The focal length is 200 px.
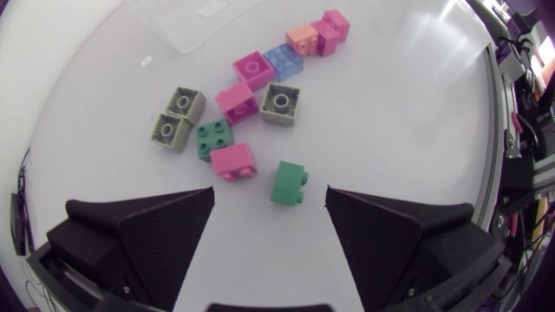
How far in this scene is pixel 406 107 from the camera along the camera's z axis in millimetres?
183

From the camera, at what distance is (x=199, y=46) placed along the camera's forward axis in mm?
232

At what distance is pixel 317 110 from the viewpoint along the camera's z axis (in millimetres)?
190

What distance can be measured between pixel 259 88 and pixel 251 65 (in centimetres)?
2.6

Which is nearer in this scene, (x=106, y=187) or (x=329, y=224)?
(x=329, y=224)

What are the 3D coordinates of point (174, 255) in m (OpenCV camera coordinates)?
(-0.038, 0.045, 0.062)

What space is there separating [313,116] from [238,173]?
0.091 m

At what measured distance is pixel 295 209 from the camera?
16.6 centimetres

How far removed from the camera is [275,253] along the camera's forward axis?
155mm

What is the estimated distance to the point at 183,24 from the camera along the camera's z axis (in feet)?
0.826

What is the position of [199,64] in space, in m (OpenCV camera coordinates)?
(-0.087, -0.096, 0.221)

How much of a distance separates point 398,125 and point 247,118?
0.161m

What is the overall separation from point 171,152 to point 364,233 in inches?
7.54

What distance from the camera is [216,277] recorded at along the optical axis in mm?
151

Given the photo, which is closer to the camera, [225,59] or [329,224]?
[329,224]

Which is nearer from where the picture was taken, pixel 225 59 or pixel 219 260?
pixel 219 260

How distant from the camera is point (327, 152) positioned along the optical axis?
178 millimetres
